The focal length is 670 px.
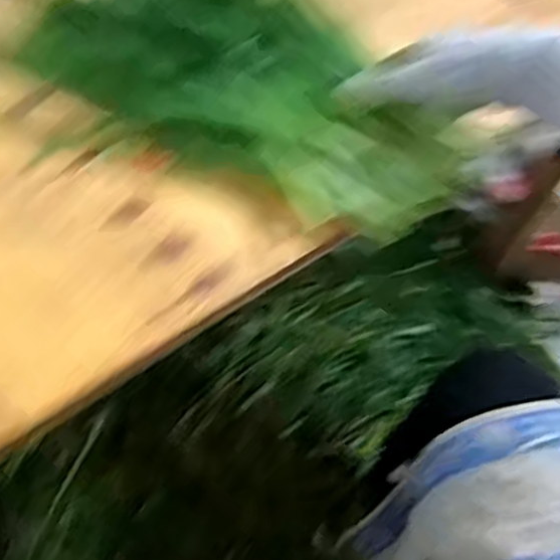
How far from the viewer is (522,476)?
0.574 m

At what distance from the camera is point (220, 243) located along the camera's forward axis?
1.667 ft

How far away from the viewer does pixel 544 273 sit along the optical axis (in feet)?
4.200

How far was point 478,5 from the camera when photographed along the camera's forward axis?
2.671 feet

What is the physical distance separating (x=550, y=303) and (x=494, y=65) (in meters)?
0.880

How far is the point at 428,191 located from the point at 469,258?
0.793 metres

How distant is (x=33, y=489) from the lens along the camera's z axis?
0.997 metres

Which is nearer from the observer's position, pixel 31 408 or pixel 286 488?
pixel 31 408

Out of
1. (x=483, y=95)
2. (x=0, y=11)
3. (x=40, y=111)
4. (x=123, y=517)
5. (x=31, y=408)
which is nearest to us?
(x=31, y=408)

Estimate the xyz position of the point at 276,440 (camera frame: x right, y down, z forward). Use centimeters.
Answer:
(-1.0, 22.4, 96.6)

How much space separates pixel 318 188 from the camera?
1.684ft

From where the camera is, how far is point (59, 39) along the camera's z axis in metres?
0.617

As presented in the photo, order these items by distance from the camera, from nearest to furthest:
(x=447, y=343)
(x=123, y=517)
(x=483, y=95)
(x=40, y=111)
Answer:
(x=483, y=95), (x=40, y=111), (x=123, y=517), (x=447, y=343)

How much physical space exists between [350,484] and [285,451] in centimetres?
10.5

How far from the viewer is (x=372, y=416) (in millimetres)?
1072

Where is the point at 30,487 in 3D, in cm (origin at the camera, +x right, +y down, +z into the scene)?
(-38.3, 31.8, 99.5)

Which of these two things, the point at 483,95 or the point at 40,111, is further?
the point at 40,111

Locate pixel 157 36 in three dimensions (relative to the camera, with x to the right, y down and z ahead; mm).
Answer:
(-112, -222, 597)

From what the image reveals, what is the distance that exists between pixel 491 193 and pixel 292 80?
0.813 metres

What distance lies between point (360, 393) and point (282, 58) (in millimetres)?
631

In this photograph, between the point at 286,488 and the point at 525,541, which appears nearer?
the point at 525,541

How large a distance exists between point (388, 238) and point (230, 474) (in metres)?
0.519

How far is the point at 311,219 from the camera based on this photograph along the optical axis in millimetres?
508
